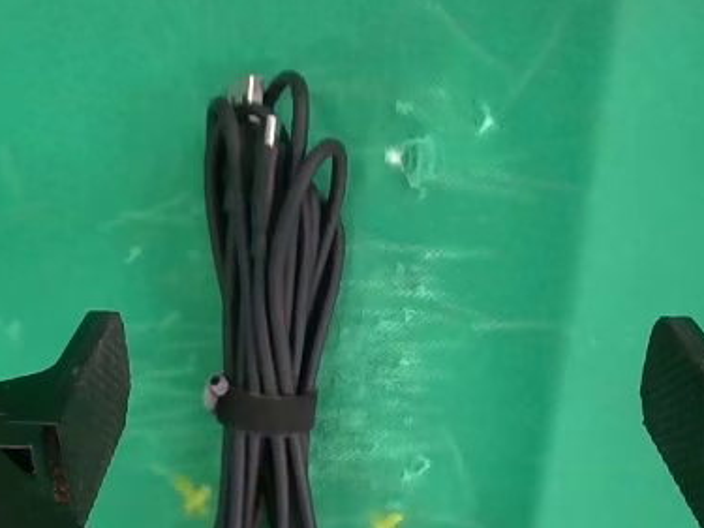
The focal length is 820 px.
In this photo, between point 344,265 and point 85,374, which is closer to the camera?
point 85,374

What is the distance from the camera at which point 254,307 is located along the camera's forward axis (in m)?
0.237

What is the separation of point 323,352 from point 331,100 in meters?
0.076

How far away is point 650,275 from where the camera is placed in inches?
9.75

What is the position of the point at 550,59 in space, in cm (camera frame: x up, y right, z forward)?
(5.9, 5.8, 23.9)

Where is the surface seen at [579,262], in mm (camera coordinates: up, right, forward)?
(0, 69, 249)

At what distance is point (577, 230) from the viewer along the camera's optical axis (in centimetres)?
24.7

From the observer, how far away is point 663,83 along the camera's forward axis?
0.780 ft

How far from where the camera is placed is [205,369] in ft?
0.868

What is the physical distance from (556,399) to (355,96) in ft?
0.370

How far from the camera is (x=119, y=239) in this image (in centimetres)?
25.9

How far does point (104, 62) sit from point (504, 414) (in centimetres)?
16.5

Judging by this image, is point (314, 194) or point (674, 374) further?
point (314, 194)

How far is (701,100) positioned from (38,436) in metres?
0.203

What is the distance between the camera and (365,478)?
267 millimetres

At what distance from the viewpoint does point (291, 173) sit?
237mm

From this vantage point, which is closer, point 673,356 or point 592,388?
point 673,356

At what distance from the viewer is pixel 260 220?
0.772ft

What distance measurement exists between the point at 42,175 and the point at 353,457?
135mm

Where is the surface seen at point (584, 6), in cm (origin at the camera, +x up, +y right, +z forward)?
(7.3, 6.6, 23.6)

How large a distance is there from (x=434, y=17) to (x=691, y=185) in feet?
0.296
